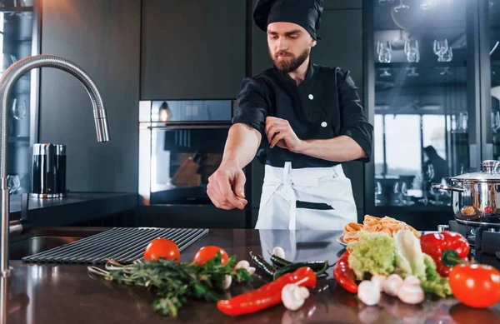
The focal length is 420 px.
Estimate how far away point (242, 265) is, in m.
0.780
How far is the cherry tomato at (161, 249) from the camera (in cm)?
84.5
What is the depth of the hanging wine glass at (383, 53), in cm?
251.4
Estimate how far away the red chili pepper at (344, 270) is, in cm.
76.5
